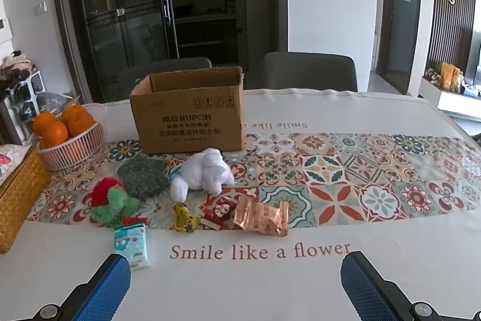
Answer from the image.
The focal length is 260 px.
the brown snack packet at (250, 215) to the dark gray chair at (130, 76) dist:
76.0 cm.
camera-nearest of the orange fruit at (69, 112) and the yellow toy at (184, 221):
The yellow toy.
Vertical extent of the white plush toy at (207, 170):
6.5 cm.
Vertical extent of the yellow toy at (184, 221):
2.7 cm.
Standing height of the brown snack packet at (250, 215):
3.3 cm.
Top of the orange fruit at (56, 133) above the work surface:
11.4 cm.
